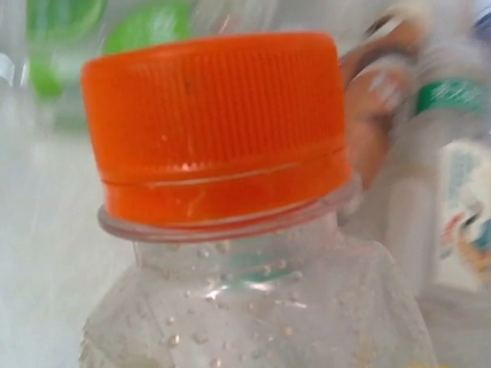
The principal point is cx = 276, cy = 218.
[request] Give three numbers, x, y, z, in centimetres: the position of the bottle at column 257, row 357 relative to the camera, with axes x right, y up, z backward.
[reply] (-0.3, -2.0, -6.5)
